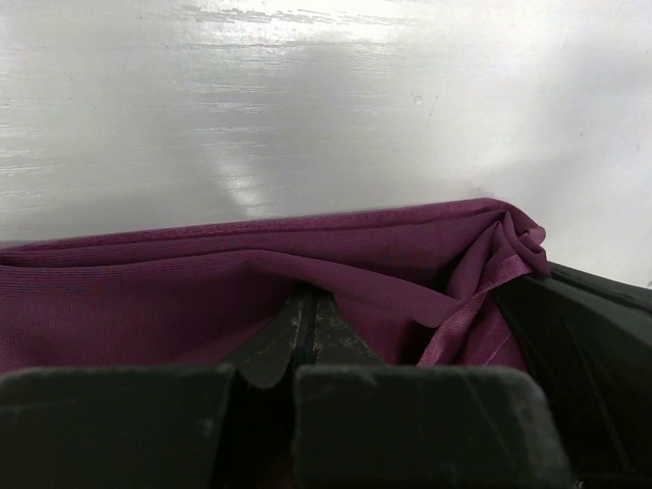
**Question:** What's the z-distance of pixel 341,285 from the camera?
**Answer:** Approx. 144 mm

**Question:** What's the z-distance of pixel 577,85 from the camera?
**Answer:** Approx. 176 mm

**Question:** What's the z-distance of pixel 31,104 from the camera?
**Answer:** Approx. 88 mm

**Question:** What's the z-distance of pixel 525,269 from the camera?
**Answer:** Approx. 152 mm

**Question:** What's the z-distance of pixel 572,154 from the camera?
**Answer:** Approx. 199 mm

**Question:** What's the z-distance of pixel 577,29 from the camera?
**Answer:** Approx. 160 mm

